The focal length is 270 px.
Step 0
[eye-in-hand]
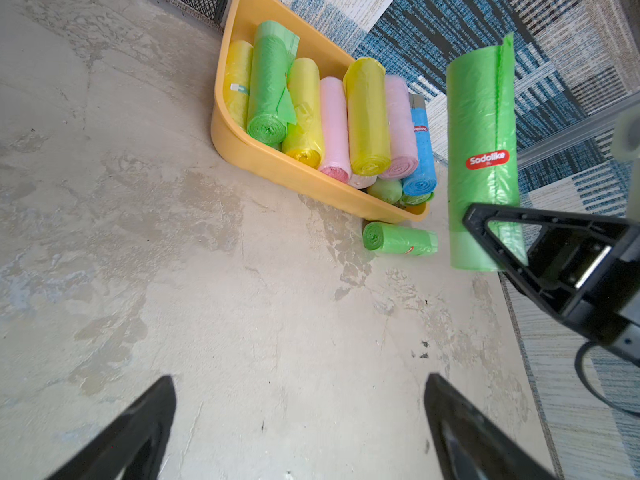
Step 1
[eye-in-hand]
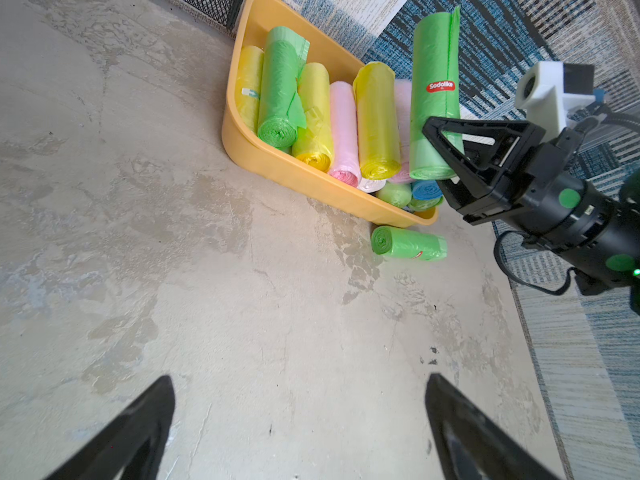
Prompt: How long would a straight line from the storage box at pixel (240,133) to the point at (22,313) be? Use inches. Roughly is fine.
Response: 8

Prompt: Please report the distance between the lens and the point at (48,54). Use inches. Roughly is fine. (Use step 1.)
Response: 9

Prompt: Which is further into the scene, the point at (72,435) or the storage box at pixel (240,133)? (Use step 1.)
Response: storage box at pixel (240,133)

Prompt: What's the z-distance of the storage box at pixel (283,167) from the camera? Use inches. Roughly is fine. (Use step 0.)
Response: 11

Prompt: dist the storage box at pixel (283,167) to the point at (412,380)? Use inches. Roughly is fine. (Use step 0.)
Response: 13

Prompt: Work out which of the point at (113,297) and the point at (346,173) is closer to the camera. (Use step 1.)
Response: point at (113,297)

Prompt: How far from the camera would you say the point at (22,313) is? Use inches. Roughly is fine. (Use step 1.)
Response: 7

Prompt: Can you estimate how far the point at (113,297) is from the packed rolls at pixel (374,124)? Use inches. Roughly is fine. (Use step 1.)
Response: 12

